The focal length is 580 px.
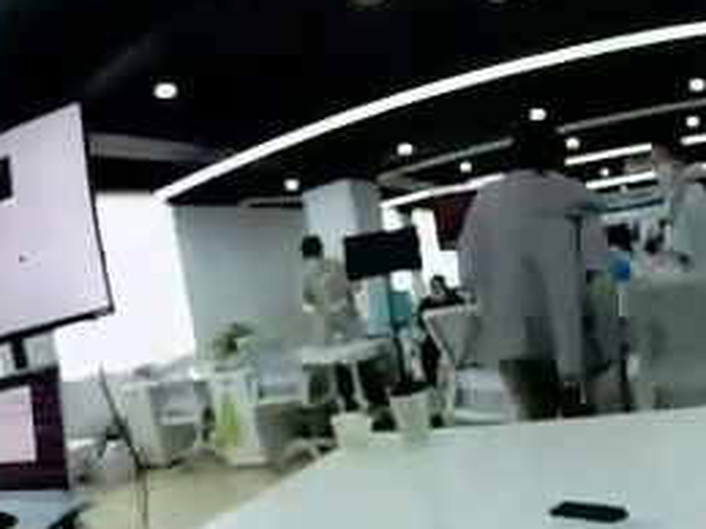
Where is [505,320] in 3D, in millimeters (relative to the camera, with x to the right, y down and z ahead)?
(469, 170, 1732)

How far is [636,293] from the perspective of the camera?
5.554 ft

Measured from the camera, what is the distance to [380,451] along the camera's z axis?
4.158ft

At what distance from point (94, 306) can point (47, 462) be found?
30.3 centimetres

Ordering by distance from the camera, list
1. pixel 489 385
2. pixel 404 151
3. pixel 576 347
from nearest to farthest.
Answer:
1. pixel 576 347
2. pixel 489 385
3. pixel 404 151

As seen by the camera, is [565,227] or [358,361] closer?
[565,227]

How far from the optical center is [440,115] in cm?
531.7

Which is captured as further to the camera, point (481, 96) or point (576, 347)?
point (481, 96)

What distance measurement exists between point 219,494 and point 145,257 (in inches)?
111.96

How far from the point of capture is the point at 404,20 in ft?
11.407

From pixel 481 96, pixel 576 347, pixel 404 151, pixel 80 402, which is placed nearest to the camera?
pixel 576 347

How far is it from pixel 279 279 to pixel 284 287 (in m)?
0.119

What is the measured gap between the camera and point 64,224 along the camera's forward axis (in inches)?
34.02

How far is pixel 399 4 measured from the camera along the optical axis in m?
3.255

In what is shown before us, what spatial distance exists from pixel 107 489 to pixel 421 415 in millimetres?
3912

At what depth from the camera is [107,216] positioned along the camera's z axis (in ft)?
17.607

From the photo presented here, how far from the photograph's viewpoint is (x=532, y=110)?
17.554ft

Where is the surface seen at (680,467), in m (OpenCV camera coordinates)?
(0.497, 0.308, 0.744)

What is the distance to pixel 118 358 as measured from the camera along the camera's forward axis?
5.071 meters

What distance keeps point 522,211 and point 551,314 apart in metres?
0.336

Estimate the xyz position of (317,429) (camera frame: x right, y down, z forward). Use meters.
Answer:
(-0.287, 1.222, 4.216)

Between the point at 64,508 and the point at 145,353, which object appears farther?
the point at 145,353

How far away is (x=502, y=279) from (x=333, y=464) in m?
0.832
